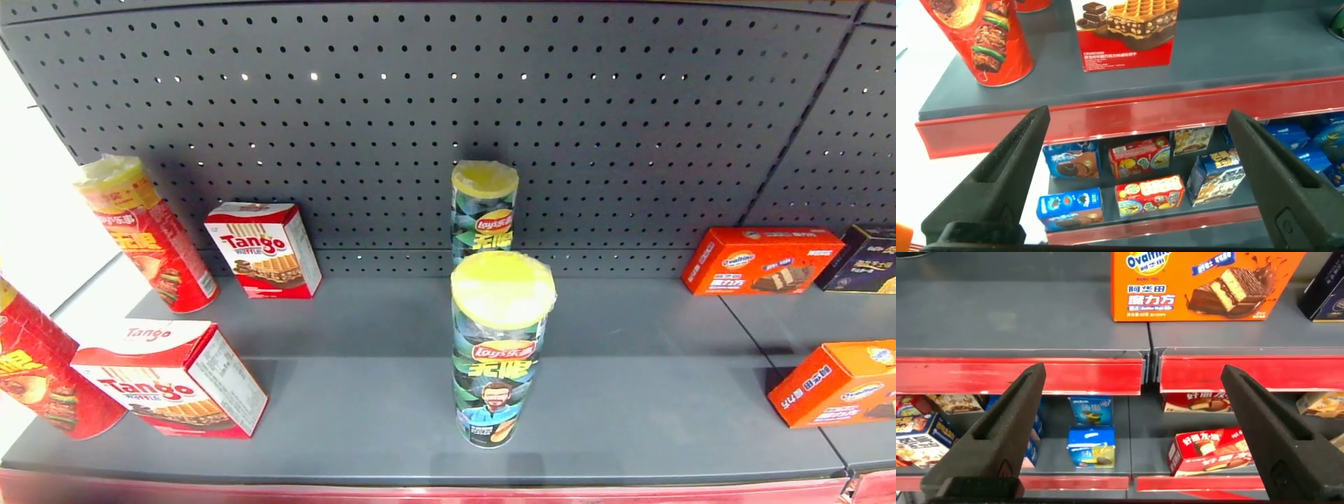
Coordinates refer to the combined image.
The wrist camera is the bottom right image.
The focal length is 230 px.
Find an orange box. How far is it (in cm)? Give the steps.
Pixel: (1204, 283)
Edges: (1111, 287), (1285, 287)
Size in pixels = 1285 − 1111 = 174 px
Actual size ≈ 17.3 cm
Depth = focal length × actual size / size in pixels = 230 × 17.3 / 174 = 22.9 cm
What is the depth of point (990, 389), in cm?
24.7
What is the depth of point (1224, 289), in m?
0.230
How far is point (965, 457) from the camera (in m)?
0.068
